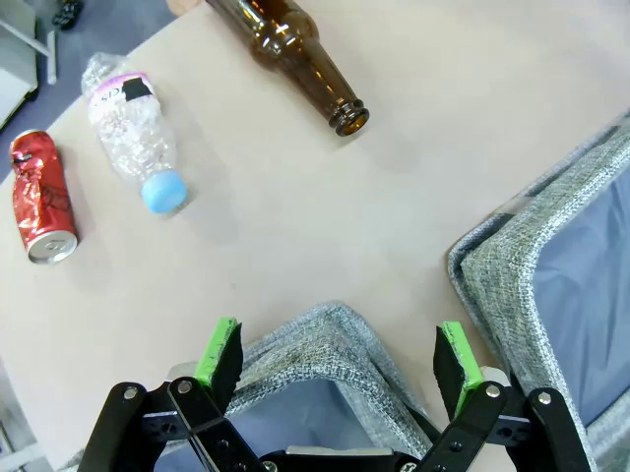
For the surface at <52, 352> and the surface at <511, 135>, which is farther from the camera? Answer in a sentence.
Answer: My answer is the surface at <52, 352>.
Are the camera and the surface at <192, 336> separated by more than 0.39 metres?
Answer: no
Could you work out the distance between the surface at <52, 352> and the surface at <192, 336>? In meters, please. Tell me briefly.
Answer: Roughly 0.176 metres in a straight line.
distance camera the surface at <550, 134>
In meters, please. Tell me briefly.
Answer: Roughly 0.227 metres.
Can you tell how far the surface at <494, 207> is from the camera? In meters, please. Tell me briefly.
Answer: Maybe 0.230 metres.
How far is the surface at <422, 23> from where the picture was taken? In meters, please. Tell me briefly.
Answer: Somewhere near 0.250 metres.
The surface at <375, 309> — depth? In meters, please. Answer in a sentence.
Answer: The camera is 0.237 metres from the surface at <375, 309>.
